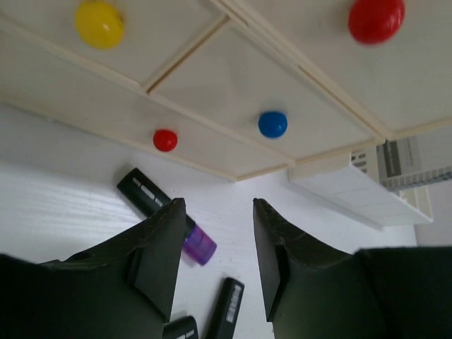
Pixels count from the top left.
### If a laser pointer held at the blue knob near column 272, row 123 put its dot on the red knob near column 376, row 20, in which direction across the image was it shining, right or left?
right

### Which has fewer pixel columns between it and the image's left edge: the red knob near column 376, row 20 or the blue knob near column 272, row 123?
the blue knob

### If you set aside whichever of the blue knob near column 272, row 123 and the red knob near column 376, row 20 is farther from the camera, is the blue knob near column 272, row 123 what remains?
no

